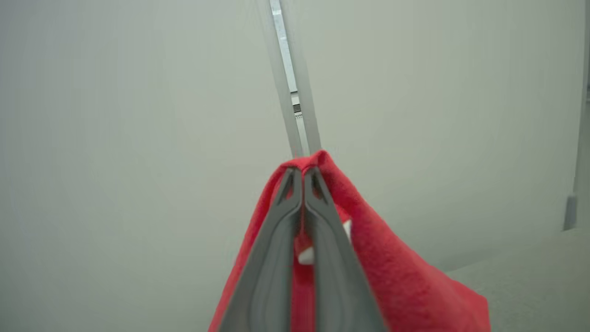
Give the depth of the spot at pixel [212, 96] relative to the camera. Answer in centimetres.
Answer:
56.0 cm
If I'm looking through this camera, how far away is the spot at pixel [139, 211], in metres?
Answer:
0.606 m
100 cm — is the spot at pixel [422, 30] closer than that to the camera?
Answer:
yes
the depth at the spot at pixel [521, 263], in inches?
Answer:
18.2 in
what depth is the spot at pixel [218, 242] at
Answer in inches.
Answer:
25.8 in
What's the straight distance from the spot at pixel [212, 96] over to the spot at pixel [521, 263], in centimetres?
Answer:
79.5 cm
